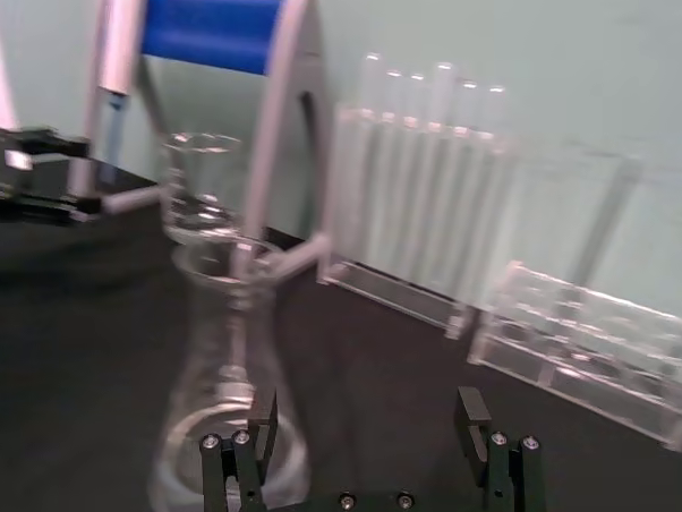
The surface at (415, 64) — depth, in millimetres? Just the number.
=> 433
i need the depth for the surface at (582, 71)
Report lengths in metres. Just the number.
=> 0.356
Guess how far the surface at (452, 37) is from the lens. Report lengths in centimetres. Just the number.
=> 40.5
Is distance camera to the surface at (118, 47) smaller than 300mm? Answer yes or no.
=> No
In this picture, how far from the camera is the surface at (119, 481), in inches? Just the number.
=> 10.0
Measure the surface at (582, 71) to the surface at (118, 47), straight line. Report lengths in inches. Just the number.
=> 17.8
